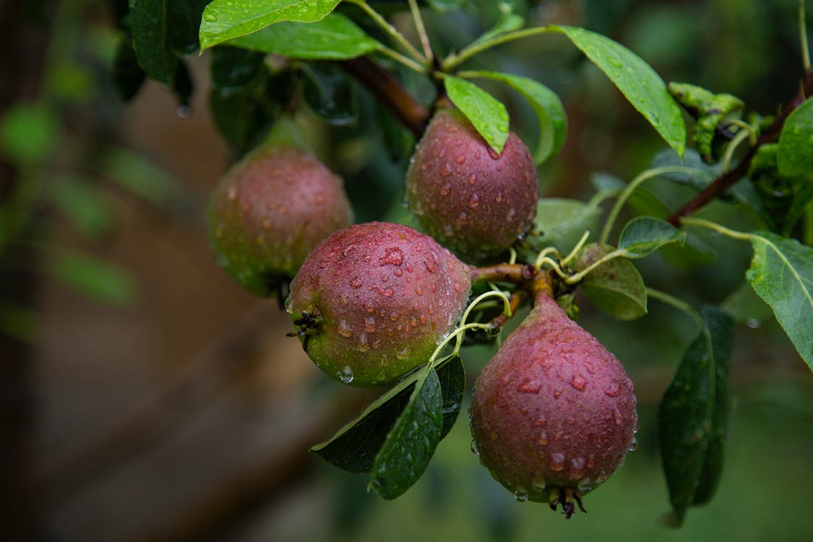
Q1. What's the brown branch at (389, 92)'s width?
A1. 9 mm

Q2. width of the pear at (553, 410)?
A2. 43 mm

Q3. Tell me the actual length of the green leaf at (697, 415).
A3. 70 mm

